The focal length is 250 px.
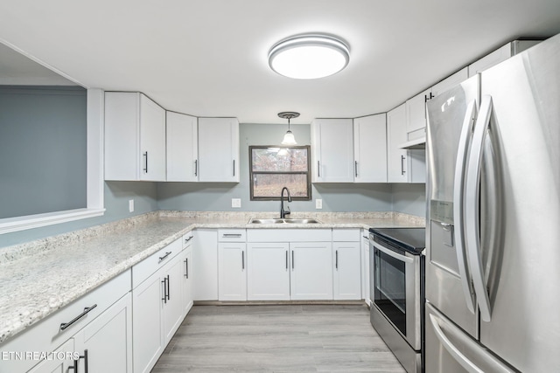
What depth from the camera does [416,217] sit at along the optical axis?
2.77m

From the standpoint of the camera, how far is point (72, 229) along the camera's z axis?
1.86 meters

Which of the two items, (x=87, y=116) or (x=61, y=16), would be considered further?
(x=87, y=116)

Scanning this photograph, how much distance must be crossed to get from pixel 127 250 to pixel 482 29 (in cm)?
249

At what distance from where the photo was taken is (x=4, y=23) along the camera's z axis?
4.15 feet

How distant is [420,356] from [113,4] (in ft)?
8.64

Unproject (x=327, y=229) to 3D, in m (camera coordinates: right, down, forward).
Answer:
(0.53, 0.48, 2.75)

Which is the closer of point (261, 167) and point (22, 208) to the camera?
point (22, 208)

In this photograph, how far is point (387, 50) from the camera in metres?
1.54

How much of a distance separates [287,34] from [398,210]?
2.61m

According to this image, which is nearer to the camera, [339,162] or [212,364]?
[212,364]

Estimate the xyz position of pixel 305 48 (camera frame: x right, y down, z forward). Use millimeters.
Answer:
(149, -797, 1426)

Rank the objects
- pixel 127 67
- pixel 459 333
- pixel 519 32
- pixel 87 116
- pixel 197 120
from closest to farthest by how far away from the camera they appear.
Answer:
pixel 459 333 < pixel 519 32 < pixel 127 67 < pixel 87 116 < pixel 197 120

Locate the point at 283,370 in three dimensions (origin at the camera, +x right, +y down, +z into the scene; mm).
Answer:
(28, 1332, 1785)

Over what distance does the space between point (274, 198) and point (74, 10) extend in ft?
8.41

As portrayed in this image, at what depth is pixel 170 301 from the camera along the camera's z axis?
6.74ft

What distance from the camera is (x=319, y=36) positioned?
54.5 inches

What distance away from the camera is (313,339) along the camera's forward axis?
2.14 meters

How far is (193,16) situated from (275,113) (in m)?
1.69

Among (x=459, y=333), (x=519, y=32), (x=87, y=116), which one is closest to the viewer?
(x=459, y=333)

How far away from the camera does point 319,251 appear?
2.74m

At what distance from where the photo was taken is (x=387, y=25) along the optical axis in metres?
1.31

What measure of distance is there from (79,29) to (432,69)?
7.36 ft
